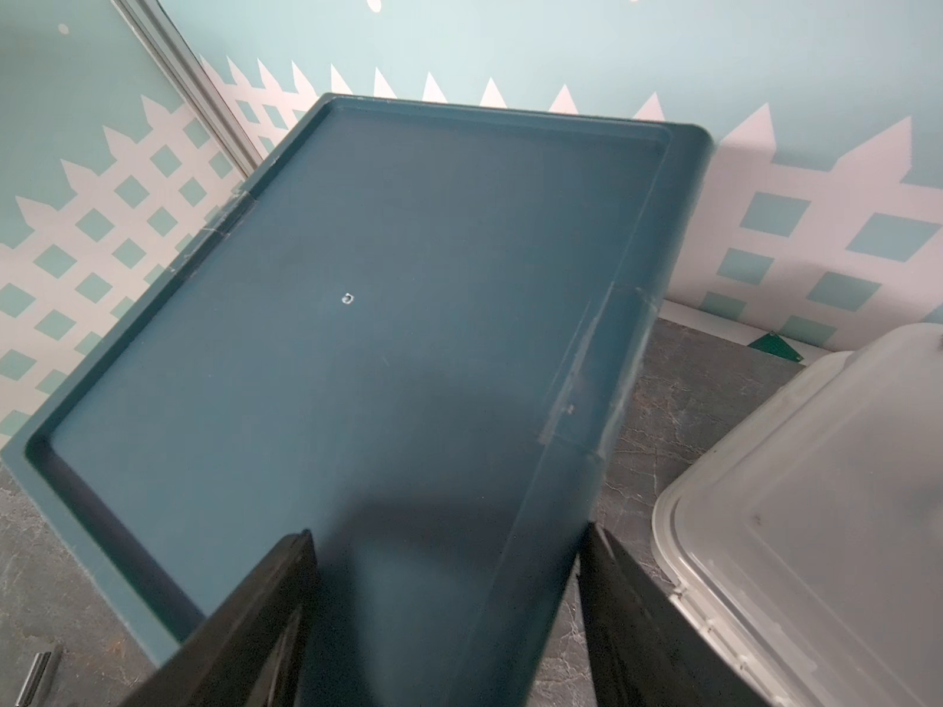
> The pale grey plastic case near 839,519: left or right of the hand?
For the pale grey plastic case near 839,519, it's right.
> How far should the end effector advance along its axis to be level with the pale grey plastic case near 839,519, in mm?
43mm or so.
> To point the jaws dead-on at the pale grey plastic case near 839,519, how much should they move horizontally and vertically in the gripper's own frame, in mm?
The in-plane displacement from the gripper axis to the pale grey plastic case near 839,519 amounts to 149mm to the right and 34mm down.
